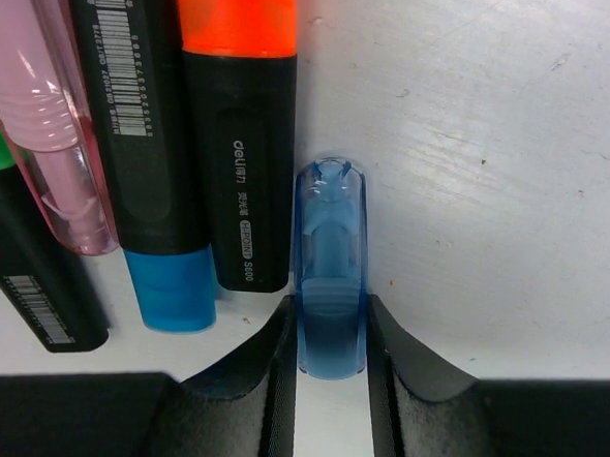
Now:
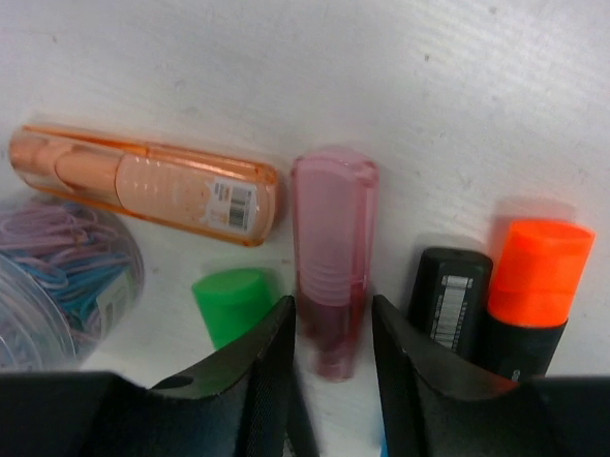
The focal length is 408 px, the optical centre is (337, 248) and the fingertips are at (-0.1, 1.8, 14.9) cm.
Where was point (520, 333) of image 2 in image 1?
[221, 72]
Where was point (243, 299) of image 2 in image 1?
out of view
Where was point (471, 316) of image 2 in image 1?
[151, 58]
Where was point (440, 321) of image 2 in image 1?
[111, 71]
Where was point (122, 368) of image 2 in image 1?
out of view
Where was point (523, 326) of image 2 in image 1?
[220, 54]
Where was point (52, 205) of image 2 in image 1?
out of view
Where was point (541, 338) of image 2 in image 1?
[255, 81]
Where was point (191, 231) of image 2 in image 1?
out of view
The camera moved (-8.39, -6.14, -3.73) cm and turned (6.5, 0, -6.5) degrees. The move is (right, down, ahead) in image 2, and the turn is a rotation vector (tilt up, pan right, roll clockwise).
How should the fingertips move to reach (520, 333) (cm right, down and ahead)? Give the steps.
Match in image 1: (221, 72)
Lens distortion: small
With the camera's turn undone = (221, 72) rotated by (-6.5, 0, 6.5) degrees = (243, 113)
Disparity in x = 243 − 520 = -277 px
Pixels from centre = 243 − 337 = -94 px
Depth = (focal length × move right − pixels from centre × move ahead) / disparity = (408 × (-8.39) − (-94) × (-3.73)) / (-277) = (-3423.12 − 350.62) / (-277) = -3773.74 / (-277) = 13.6 cm
Right of the camera = (x − centre x) × depth / focal length = (520 − 337) × 13.6 / 408 = 6.1 cm
Down from the camera = (y − centre y) × depth / focal length = (333 − 248) × 13.6 / 408 = 2.8 cm
Offset = (right, down, depth) − fingertips = (6.1, 2.8, 13.6) − (-0.1, 1.8, 14.9) = (6.2, 1.0, -1.3) cm
Is that point where the fingertips would close? no
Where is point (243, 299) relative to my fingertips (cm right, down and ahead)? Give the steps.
Match in image 1: out of view, so can't triangulate
Depth ≈ 13.7 cm
Right of the camera = (x − centre x) × depth / focal length = (243 − 337) × 13.7 / 408 = -3.2 cm
Down from the camera = (y − centre y) × depth / focal length = (299 − 248) × 13.7 / 408 = 1.7 cm
Offset = (right, down, depth) − fingertips = (-3.2, 1.7, 13.7) − (-0.1, 1.8, 14.9) = (-3.1, -0.1, -1.2) cm
Is that point where the fingertips would close? maybe
